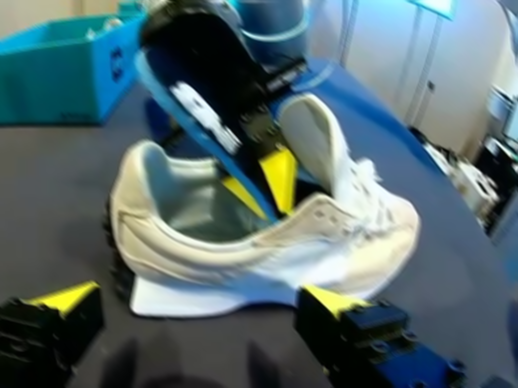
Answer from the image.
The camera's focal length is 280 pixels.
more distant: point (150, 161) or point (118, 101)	point (118, 101)
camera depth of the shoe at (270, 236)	15.3 centimetres
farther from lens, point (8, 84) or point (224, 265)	point (8, 84)
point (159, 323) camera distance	18.6 centimetres
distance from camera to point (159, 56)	16.0 centimetres
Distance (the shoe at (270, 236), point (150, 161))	8.4 centimetres
